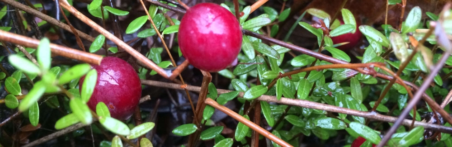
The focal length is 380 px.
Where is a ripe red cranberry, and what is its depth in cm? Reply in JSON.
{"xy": [209, 37], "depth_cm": 8.6}
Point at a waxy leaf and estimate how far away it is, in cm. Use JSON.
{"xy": [88, 85], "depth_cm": 8.7}
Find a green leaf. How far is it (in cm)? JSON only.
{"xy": [44, 54], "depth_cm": 8.1}
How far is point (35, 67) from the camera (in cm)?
8.0
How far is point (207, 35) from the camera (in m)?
0.086
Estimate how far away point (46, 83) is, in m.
0.081
